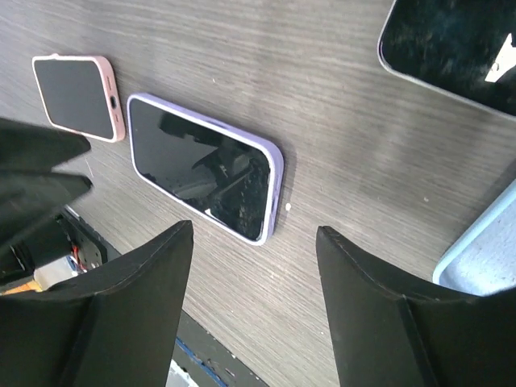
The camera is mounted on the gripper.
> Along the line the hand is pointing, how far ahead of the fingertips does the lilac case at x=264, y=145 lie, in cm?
Approximately 6.0 cm.
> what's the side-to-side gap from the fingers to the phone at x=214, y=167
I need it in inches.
Roughly 1.1 in to the left.
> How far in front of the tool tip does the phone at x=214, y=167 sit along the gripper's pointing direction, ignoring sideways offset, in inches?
Around 2.8 in forward.
